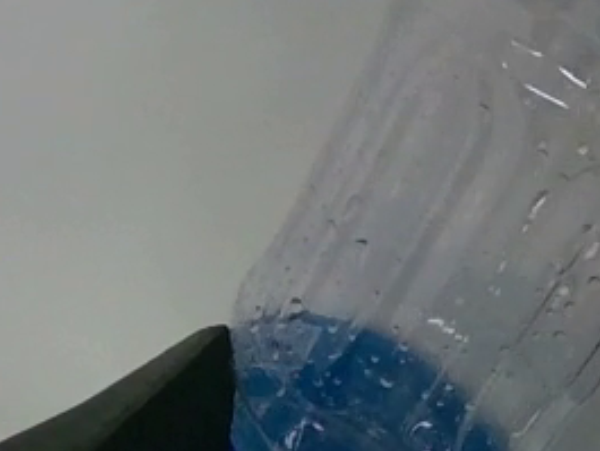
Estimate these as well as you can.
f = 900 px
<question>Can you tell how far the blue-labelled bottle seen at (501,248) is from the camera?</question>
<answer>It's about 16.1 centimeters away.</answer>
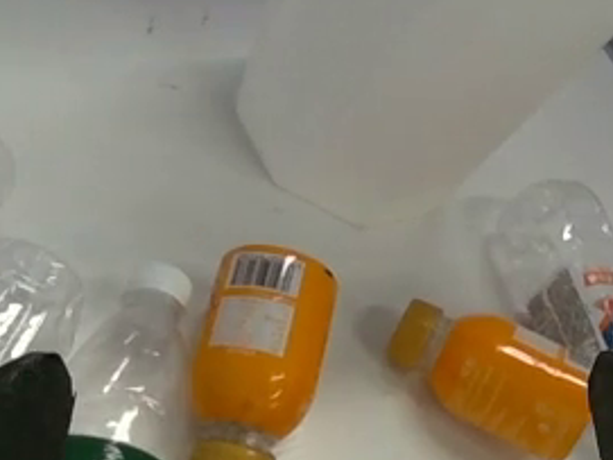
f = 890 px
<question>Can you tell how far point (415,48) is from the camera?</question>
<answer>It's about 44.7 centimeters away.</answer>
